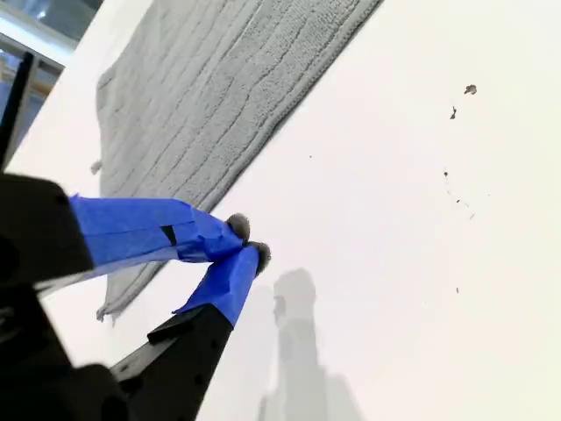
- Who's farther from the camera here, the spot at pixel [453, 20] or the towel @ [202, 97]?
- The towel @ [202, 97].
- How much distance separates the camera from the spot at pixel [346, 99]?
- 16.3 centimeters.
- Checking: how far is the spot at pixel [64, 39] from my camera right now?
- 184.8 centimeters.
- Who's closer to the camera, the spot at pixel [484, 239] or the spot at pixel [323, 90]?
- The spot at pixel [484, 239].
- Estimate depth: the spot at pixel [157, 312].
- 21.4 centimeters.
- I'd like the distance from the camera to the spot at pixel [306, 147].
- 17.2 centimeters.
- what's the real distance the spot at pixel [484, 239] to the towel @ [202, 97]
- 18.9 centimeters.
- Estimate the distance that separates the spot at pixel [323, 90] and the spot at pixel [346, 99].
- 1.6 centimeters.
